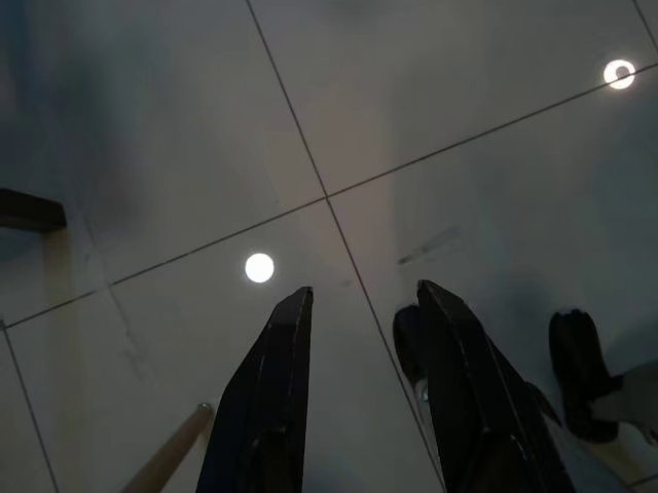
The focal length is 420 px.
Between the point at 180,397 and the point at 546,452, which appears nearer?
the point at 546,452

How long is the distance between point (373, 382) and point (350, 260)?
18.9cm

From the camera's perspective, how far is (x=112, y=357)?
26.88 inches

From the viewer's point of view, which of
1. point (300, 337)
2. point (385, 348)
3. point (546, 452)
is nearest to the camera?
point (546, 452)

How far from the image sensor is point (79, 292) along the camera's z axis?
69.1 centimetres

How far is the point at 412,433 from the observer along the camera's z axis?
2.109 ft

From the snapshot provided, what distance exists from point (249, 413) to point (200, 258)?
64.1 cm

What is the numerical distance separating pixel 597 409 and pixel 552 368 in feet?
0.26

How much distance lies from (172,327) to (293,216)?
0.26m

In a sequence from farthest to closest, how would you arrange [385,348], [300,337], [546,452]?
1. [385,348]
2. [300,337]
3. [546,452]

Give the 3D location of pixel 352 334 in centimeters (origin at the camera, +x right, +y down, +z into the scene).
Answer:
(2.5, 13.3, 65.7)

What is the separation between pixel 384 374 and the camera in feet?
2.14

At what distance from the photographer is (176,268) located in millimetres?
682

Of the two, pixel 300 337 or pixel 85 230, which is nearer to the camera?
pixel 300 337

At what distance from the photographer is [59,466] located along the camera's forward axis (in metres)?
0.69

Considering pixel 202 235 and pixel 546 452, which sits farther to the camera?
pixel 202 235

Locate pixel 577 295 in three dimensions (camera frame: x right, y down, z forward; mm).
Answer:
(367, 73, 655)

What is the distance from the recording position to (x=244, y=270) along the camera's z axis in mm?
674

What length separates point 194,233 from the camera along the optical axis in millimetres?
684

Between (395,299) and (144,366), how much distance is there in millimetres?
409

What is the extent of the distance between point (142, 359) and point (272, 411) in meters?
0.69

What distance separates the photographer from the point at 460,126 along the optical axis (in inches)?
25.84

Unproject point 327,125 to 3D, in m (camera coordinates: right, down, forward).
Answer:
(-0.013, -0.190, 0.669)
